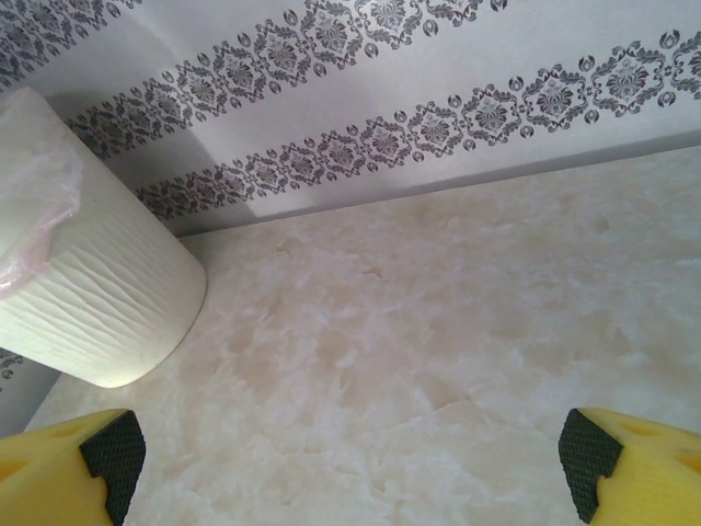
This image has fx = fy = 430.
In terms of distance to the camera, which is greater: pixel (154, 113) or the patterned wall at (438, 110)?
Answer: Pixel (154, 113)
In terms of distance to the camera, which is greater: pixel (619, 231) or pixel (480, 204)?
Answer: Pixel (480, 204)
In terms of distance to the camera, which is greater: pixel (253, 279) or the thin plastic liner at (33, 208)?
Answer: Pixel (253, 279)
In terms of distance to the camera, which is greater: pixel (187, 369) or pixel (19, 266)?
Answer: Pixel (187, 369)
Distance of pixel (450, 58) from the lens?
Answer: About 40.2cm
